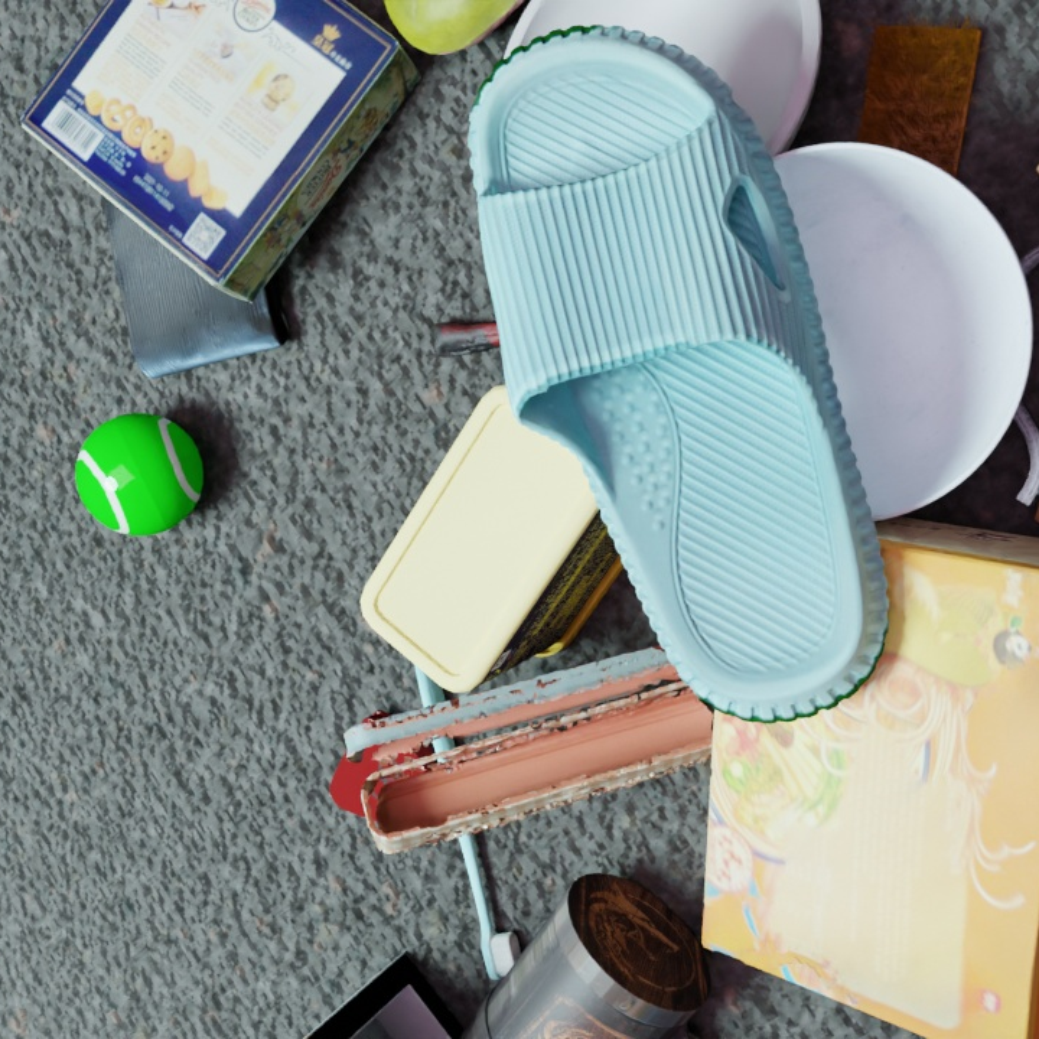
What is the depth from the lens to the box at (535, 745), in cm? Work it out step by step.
Edges: (332, 799), (703, 703)
Actual size across the line of sight ≈ 17.1 cm
Size in the image = √((703 - 332)² + (799 - 703)²) = 383 px
Focal length ≈ 1320 px
Distance from the camera = focal length · actual size / size in the image = 1320 · 17.1 / 383 = 58.9 cm
